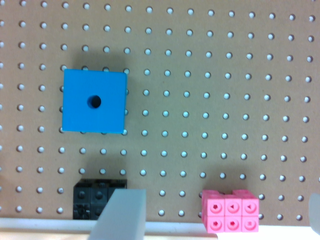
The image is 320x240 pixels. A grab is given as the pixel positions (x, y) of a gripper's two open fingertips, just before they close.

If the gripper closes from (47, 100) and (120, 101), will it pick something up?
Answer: No

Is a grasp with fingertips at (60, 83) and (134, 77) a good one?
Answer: Yes

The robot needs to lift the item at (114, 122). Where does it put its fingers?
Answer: [[60, 99], [135, 103]]

